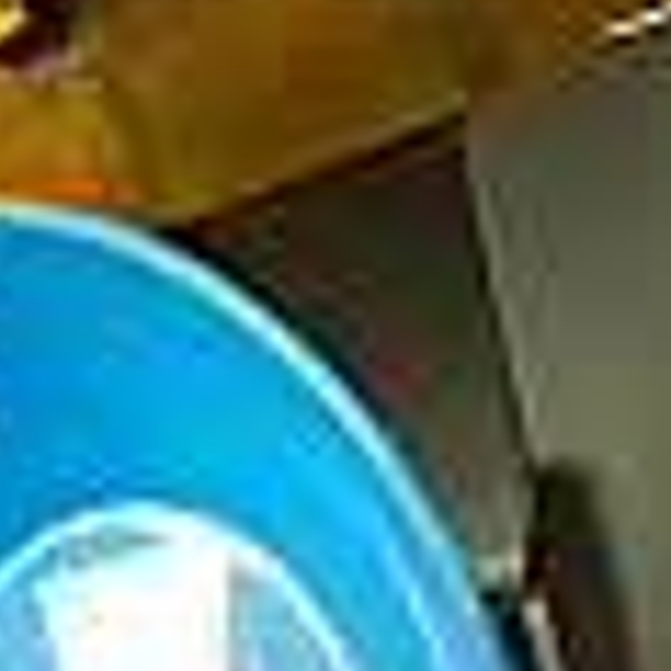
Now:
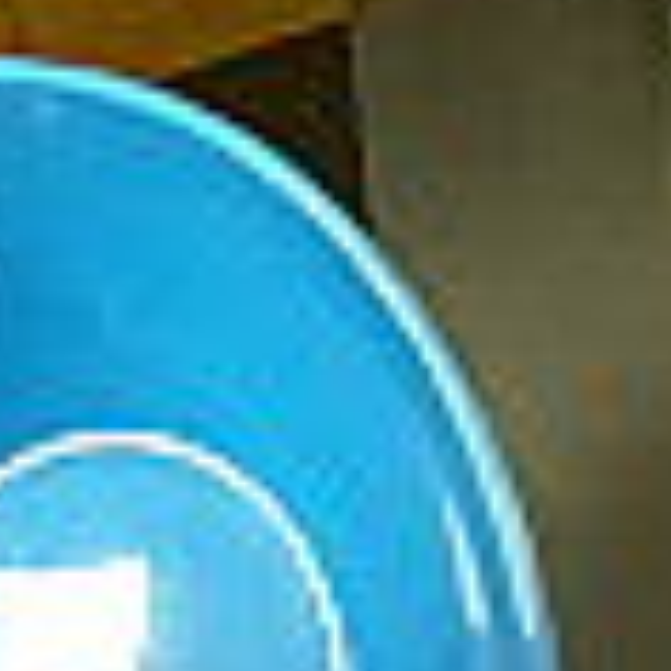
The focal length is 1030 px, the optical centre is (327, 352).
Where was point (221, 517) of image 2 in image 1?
out of view
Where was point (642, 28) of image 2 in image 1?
out of view
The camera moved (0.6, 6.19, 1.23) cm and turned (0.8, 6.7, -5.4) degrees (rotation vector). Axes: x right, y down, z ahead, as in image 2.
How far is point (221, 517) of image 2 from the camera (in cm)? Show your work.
Match in image 1: out of view, so can't triangulate
Estimated depth: about 19.3 cm
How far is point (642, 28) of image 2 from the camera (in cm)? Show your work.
Match in image 1: out of view, so can't triangulate
Estimated depth: about 43.7 cm
